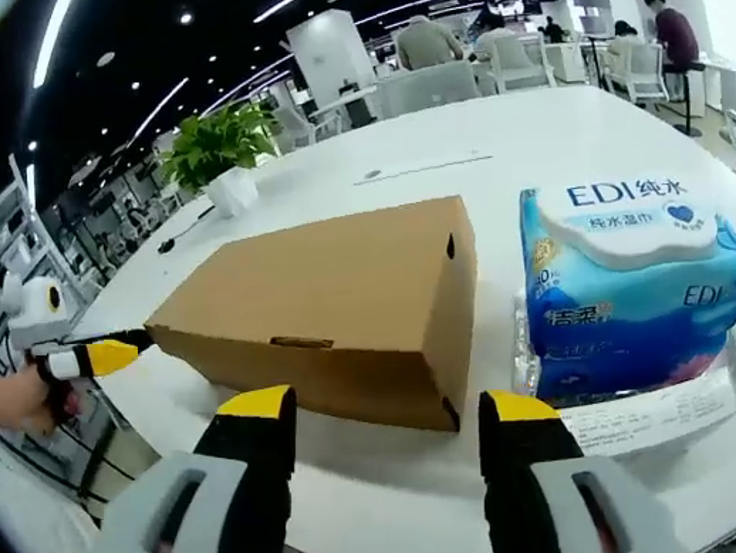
distance from camera to the spot at (448, 41), in centimeters?

About 196.9 centimeters.

The spot at (338, 154) — depth, in centimeters?

About 88.0 centimeters.

Who's farther from the camera here, the spot at (250, 249) or the wipes pack at pixel (631, 285)?

The spot at (250, 249).

how far is the wipes pack at pixel (631, 285) from the spot at (510, 225) in real life
Answer in centimeters.

About 24.8 centimeters.

What is the depth value of the spot at (578, 431), in centimeters?

About 9.5 centimeters.

From where this photo was taken, how far away is the spot at (510, 225), in centimeters?

About 31.7 centimeters.

